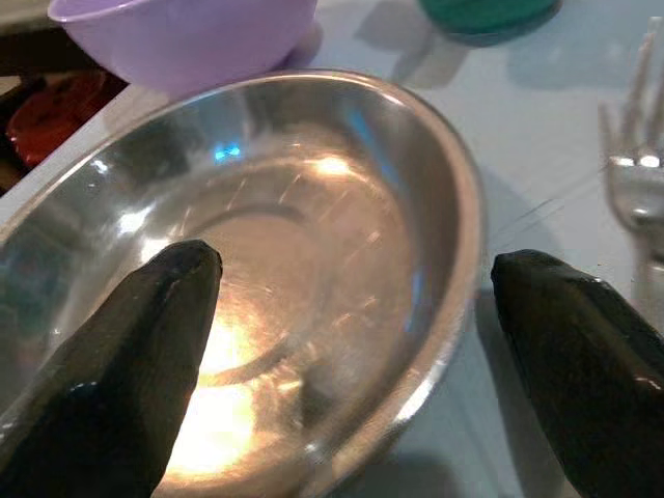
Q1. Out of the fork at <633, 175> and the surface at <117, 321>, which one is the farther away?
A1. the fork at <633, 175>

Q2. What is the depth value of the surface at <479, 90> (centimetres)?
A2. 17.0 centimetres

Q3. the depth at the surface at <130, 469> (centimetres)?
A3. 6.2 centimetres

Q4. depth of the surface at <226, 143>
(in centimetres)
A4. 17.6 centimetres

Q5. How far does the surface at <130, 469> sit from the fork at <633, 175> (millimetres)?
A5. 142 millimetres

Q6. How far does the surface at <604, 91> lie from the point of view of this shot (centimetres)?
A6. 14.8 centimetres

